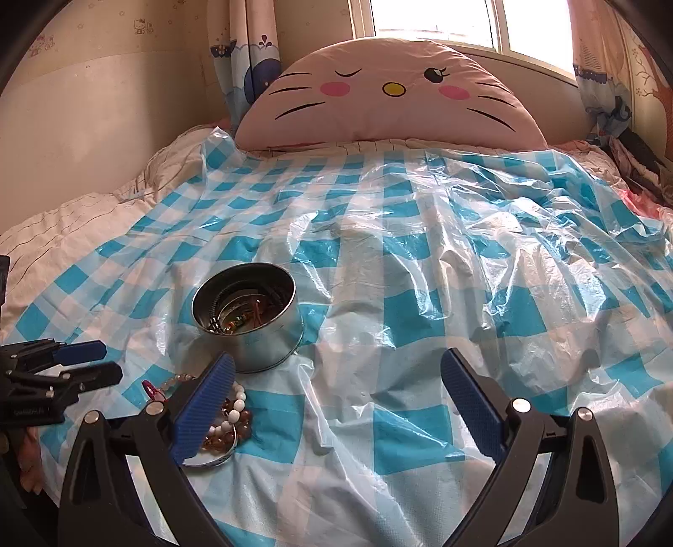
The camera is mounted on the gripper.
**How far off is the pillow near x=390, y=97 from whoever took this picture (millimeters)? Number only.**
652

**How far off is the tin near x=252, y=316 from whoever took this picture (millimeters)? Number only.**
237

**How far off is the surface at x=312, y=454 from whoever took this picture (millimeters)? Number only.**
135

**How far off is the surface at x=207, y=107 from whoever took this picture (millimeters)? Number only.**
968

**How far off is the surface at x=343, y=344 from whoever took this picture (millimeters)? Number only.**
212

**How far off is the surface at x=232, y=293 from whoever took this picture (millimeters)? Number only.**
242

